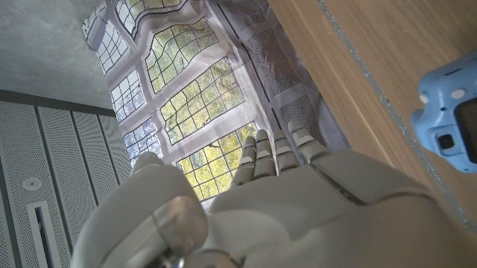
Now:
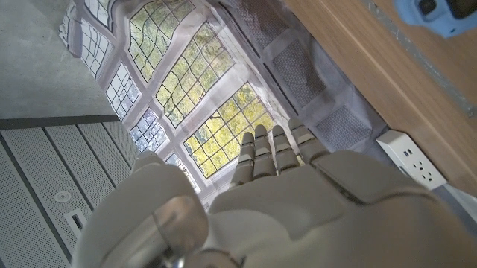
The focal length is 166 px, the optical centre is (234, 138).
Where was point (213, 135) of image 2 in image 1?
[208, 163]
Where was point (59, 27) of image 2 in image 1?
[84, 20]
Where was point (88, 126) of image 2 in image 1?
[82, 116]
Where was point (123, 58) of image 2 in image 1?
[137, 65]
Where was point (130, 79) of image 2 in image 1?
[139, 86]
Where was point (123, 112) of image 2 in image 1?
[123, 115]
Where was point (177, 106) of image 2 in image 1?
[179, 124]
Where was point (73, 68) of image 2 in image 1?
[85, 58]
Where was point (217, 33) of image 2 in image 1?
[233, 70]
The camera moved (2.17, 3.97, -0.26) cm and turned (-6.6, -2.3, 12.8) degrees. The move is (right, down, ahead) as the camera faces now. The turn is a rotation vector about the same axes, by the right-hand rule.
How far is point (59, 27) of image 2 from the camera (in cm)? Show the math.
In image 1: (84, 20)
Lens distortion: small, but non-square pixels can throw off triangulation
Estimated depth ≈ 86.8 cm
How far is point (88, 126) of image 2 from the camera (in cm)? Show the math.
In image 1: (82, 116)
Lens distortion: small
With the camera's turn undone = (82, 116) rotated by (6.6, 2.3, -12.8) degrees = (89, 130)
Parallax in y = 130 - 126 = 4 px, too small to triangulate
Estimated depth ≈ 143.1 cm
